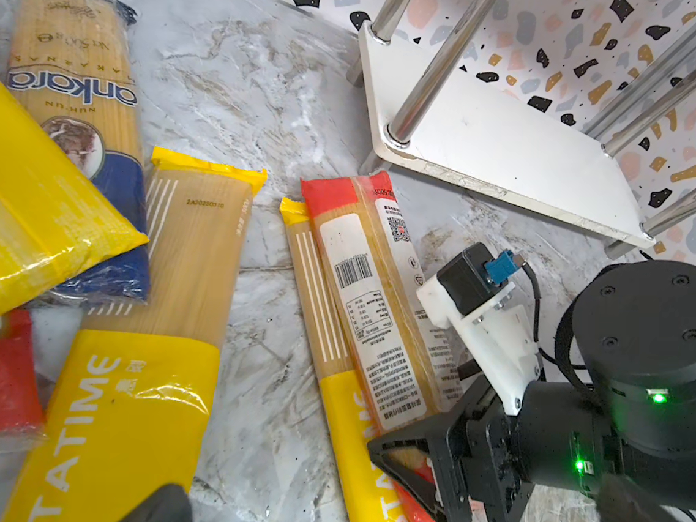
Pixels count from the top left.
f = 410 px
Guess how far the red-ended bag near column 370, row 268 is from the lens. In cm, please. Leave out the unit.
32.6
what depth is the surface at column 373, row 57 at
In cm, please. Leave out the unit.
46.7
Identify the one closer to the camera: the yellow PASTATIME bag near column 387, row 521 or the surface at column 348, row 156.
yellow PASTATIME bag near column 387, row 521
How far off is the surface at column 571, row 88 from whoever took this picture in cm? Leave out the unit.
78.0
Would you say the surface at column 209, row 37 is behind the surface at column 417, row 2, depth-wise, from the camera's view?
No.
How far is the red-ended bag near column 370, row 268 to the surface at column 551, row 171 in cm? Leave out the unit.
35.7
